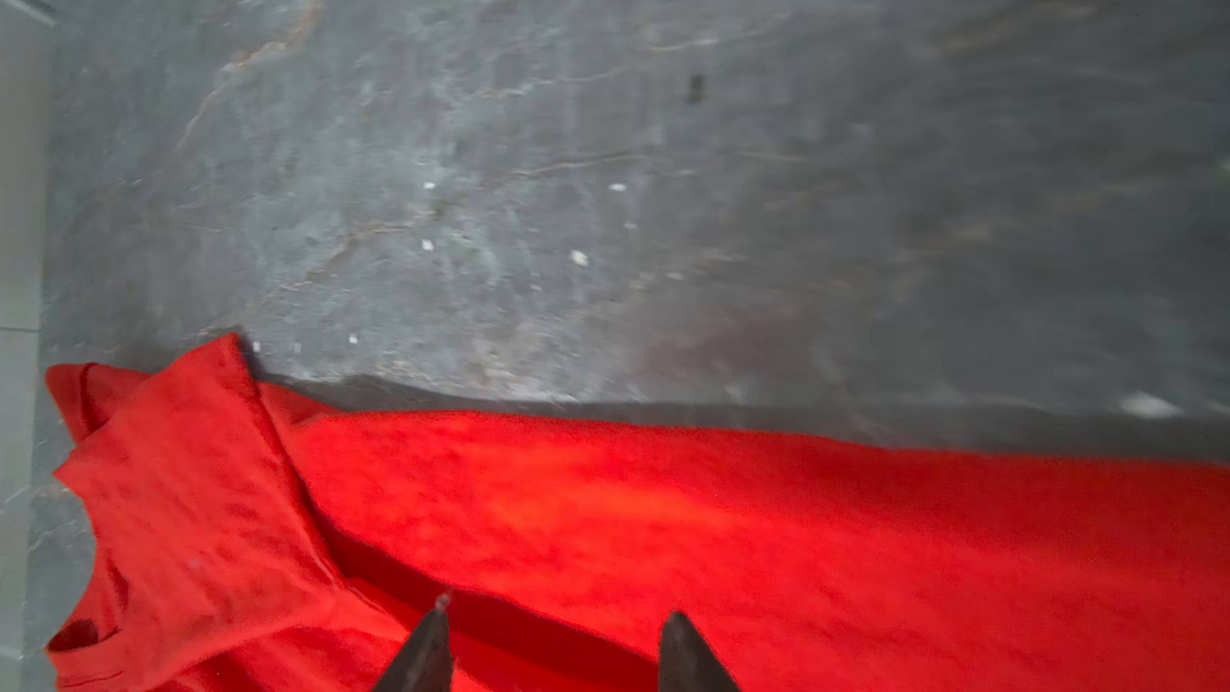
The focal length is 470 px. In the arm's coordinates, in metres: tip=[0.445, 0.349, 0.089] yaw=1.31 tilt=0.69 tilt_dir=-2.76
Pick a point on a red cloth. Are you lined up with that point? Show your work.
Red cloth: at (958, 617)
Where the gripper would land, going straight down: (643, 538)
Offset right in the picture ~ 0.083 m
Offset up in the picture ~ -0.010 m
Picture right, in the arm's axes = (cos(yaw), sin(yaw)) = (cos(1.31), sin(1.31)) = (0.258, 0.966)
Picture up, in the arm's axes = (-sin(yaw), cos(yaw)) = (-0.966, 0.258)
Move = offset right * picture right + offset up * picture up = 0.083 * (0.258, 0.966) + (-0.010) * (-0.966, 0.258) = (0.031, 0.078) m
Goal = tip + move = (0.445, 0.349) + (0.031, 0.078) = (0.476, 0.427) m
Distance to move = sqrt(0.031**2 + 0.078**2) = 0.084 m
Lined up (within 0.02 m)? 0.084 >= 0.02, so no
